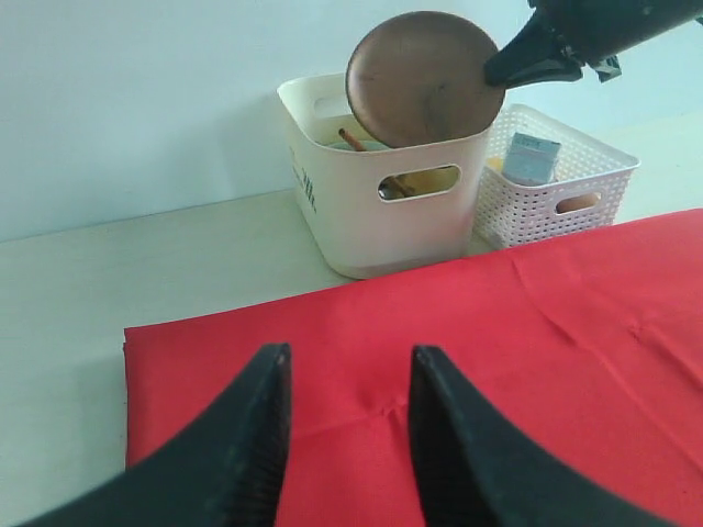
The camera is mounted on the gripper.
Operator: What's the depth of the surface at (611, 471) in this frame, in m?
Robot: ~0.350 m
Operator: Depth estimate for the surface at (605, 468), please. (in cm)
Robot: ~35.2 cm
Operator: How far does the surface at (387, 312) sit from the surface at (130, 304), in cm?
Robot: ~24.7 cm
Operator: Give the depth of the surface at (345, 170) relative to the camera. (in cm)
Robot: ~45.8 cm
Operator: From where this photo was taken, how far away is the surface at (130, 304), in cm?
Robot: ~51.9 cm
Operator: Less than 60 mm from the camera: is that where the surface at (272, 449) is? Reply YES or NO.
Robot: NO
